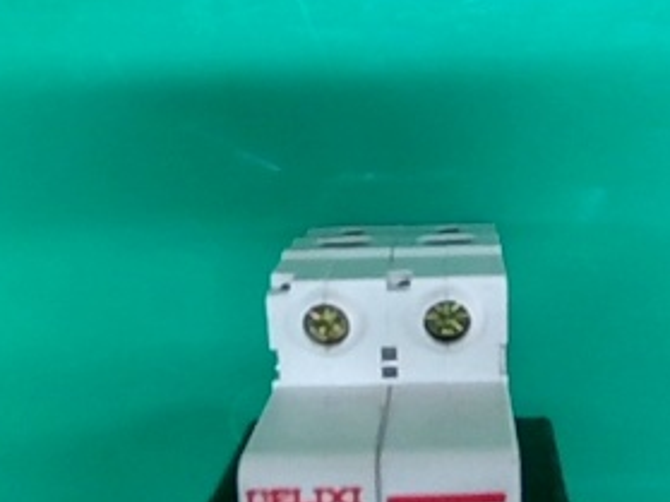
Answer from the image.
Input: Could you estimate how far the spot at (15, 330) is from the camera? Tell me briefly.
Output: 7.6 in, roughly.
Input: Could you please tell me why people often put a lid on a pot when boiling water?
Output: A lid keeps the heat in, so the water boils sooner and uses less energy.
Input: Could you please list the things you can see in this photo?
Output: A white circuit breaker with two screws and red markings, some black parts beside it, and a green surface.
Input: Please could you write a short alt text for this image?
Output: White circuit breaker against a green background
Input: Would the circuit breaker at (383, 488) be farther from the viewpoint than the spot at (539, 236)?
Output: No
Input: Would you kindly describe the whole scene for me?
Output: A white two-pole circuit breaker is seen against a smooth, slightly shiny green background. Two brass-coloured screws show on its face, and there are red markings near the bottom edge of the photo. Dark parts are visible on either side of its lower end.
